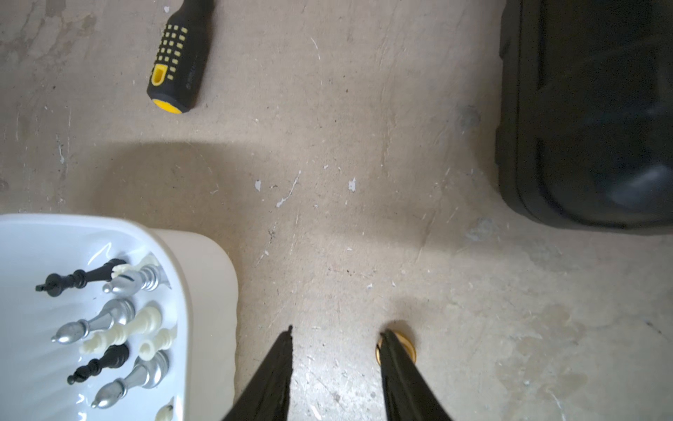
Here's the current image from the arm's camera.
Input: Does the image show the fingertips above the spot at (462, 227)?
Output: no
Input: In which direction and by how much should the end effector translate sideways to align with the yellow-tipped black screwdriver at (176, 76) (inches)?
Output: 4.5 inches left
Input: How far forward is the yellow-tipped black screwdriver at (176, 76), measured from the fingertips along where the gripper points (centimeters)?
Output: 12.4 centimeters
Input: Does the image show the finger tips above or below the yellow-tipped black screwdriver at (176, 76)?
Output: below
